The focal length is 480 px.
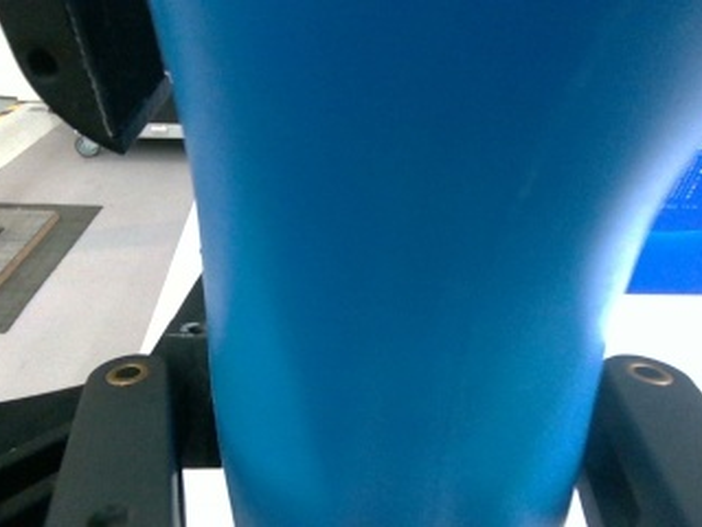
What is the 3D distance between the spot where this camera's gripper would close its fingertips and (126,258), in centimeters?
146.6

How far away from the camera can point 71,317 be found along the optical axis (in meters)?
1.19

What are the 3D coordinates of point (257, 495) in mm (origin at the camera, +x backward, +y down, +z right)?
(-69, 34, -14)

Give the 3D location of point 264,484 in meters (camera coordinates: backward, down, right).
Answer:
(-0.067, 0.031, -0.012)

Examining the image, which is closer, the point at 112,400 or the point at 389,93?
the point at 389,93

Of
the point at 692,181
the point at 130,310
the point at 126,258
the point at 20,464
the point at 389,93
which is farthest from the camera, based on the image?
the point at 126,258

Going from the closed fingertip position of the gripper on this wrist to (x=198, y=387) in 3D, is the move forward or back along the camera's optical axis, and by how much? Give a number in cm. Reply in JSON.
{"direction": "back", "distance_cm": 3.1}

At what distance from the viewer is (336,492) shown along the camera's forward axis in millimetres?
62

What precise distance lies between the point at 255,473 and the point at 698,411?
63mm

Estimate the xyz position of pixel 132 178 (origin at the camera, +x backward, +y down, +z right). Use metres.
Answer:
(-1.831, -0.337, -0.869)

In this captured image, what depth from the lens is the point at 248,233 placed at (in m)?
0.05

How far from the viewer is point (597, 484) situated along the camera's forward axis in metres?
0.07

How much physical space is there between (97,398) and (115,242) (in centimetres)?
158.3

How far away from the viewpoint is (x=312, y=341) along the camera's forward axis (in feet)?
0.17

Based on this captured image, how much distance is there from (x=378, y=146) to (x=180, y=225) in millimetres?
1643

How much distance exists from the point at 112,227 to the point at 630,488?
1706 millimetres

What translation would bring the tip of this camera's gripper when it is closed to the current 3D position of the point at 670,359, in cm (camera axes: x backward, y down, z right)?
(-13.0, 4.0, 15.5)

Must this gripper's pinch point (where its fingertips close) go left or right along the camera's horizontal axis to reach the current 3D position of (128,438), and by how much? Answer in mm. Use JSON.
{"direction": "left", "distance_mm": 29}

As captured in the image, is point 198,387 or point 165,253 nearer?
point 198,387

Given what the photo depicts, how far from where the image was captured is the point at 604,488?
0.241 feet

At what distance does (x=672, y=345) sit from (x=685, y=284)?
0.05 m

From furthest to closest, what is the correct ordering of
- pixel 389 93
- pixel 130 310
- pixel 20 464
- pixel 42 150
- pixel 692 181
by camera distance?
pixel 42 150 > pixel 130 310 > pixel 692 181 > pixel 20 464 > pixel 389 93

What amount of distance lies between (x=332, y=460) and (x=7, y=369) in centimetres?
127.9

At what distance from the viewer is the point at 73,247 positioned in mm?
1440

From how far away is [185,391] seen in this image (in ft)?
0.26

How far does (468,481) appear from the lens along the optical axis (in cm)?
6.2

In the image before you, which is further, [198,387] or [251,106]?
[198,387]
